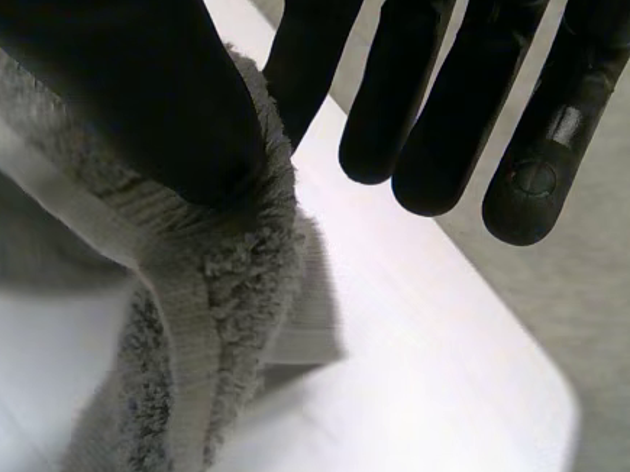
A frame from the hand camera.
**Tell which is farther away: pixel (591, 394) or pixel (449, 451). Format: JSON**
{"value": "pixel (591, 394)"}

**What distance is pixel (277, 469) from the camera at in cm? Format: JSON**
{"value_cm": 37.2}

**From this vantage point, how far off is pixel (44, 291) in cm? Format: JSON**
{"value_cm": 34.6}

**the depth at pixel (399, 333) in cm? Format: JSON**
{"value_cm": 54.0}

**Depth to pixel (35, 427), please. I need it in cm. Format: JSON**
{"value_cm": 30.0}

